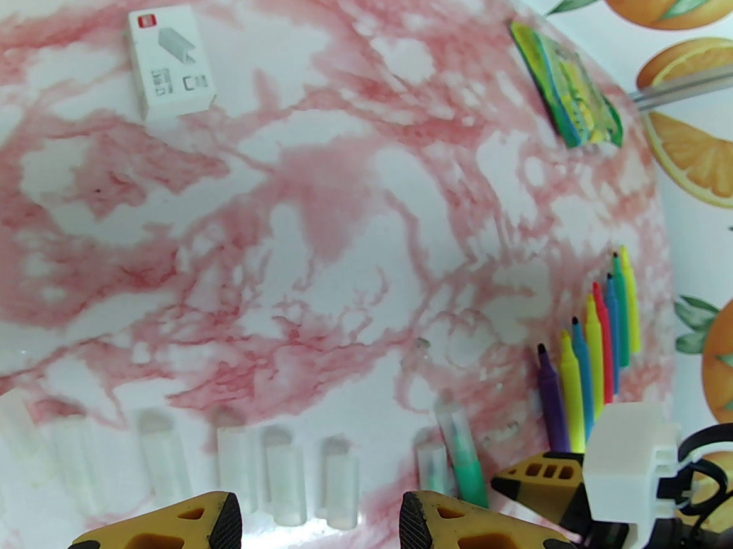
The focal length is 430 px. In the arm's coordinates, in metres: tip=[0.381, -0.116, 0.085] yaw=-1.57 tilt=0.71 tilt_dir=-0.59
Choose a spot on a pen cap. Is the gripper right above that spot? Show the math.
Pen cap: at (10, 414)
Where the gripper would land: (208, 431)
Gap right in the image ≈ -0.083 m
Gap up in the image ≈ 0.005 m
Image right, in the arm's axes = (cos(yaw), sin(yaw)) = (cos(-1.57), sin(-1.57)) = (0.001, -1.000)
Image up, in the arm's axes = (-sin(yaw), cos(yaw)) = (1.000, 0.001)
Move = gap right × image right + gap up × image up = -0.083 × (0.001, -1.000) + 0.005 × (1.000, 0.001) = (0.005, 0.083) m
Target = tip + move = (0.381, -0.116) + (0.005, 0.083) = (0.386, -0.033) m
Distance to move = √(0.005² + 0.083²) = 0.083 m
Lined up (within 0.02 m)? 0.083 ≥ 0.02, so no
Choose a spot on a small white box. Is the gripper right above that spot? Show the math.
Small white box: at (175, 80)
Where the gripper would land: (208, 431)
Gap right in the image ≈ -0.026 m
Gap up in the image ≈ 0.140 m
Image right, in the arm's axes = (cos(yaw), sin(yaw)) = (cos(-1.57), sin(-1.57)) = (0.001, -1.000)
Image up, in the arm's axes = (-sin(yaw), cos(yaw)) = (1.000, 0.001)
Move = gap right × image right + gap up × image up = -0.026 × (0.001, -1.000) + 0.140 × (1.000, 0.001) = (0.140, 0.026) m
Target = tip + move = (0.381, -0.116) + (0.140, 0.026) = (0.521, -0.090) m
Distance to move = √(0.140² + 0.026²) = 0.142 m
Lined up (within 0.02 m)? 0.142 ≥ 0.02, so no
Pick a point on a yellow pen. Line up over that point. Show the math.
Yellow pen: at (630, 286)
Where the gripper would land: (208, 431)
Gap right in the image ≈ 0.415 m
Gap up in the image ≈ 0.087 m
Image right, in the arm's axes = (cos(yaw), sin(yaw)) = (cos(-1.57), sin(-1.57)) = (0.001, -1.000)
Image up, in the arm's axes = (-sin(yaw), cos(yaw)) = (1.000, 0.001)
Move = gap right × image right + gap up × image up = 0.415 × (0.001, -1.000) + 0.087 × (1.000, 0.001) = (0.087, -0.415) m
Target = tip + move = (0.381, -0.116) + (0.087, -0.415) = (0.468, -0.531) m
Distance to move = √(0.087² + (-0.415)²) = 0.424 m
Lined up to begin with (within 0.02 m)? 0.424 ≥ 0.02, so no
